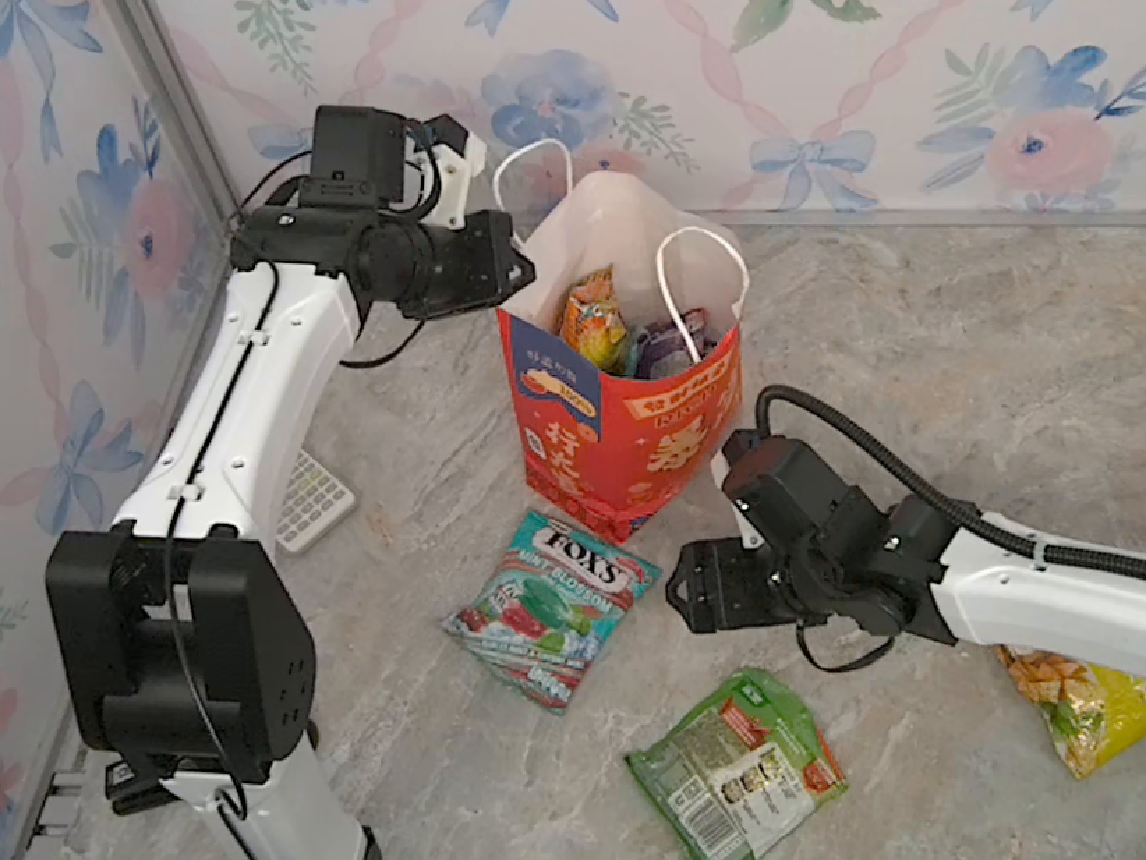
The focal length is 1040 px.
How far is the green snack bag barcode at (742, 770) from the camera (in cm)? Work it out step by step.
True span ≈ 14.6 cm
Opposite edges: (669, 827), (814, 714)
Apparent span = sqrt((814 - 669)^2 + (827 - 714)^2) = 184 px
Distance from the camera = focal length * true span / apparent span = 1040 * 14.6 / 184 = 82.5 cm
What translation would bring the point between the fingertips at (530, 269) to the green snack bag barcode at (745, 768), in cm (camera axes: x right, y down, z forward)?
17.5, 39.9, -2.9
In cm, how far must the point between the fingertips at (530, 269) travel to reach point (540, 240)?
2.7
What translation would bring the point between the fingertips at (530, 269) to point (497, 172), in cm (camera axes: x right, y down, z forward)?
-1.7, -7.1, -6.1
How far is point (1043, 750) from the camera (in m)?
0.850
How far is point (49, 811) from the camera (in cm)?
83.5
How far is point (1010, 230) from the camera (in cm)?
122.7
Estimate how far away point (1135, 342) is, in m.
1.124
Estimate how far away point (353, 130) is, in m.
0.662
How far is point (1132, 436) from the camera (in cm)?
104.7
